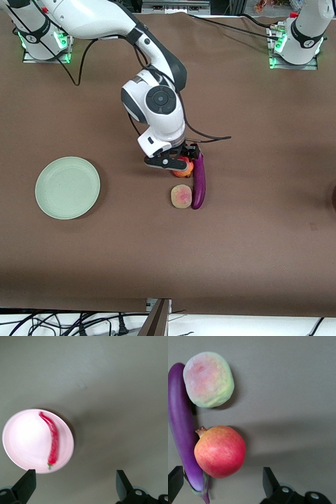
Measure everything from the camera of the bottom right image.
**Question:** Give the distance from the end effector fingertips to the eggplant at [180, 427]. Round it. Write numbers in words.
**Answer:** Ten centimetres.

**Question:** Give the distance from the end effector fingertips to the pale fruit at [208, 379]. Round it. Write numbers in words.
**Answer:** Eleven centimetres.

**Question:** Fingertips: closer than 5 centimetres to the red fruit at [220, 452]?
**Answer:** Yes.

